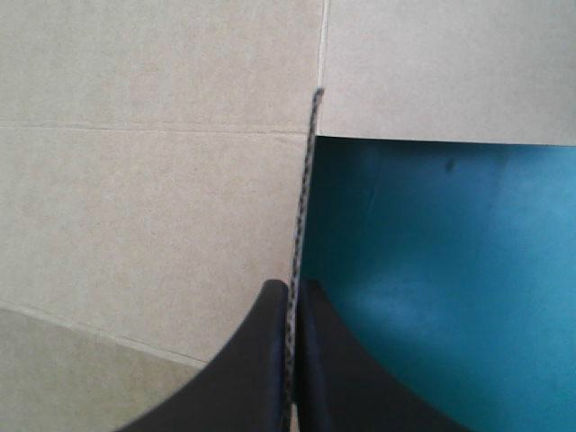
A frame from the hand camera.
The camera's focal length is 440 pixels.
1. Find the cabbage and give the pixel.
I can't spot any cabbage.
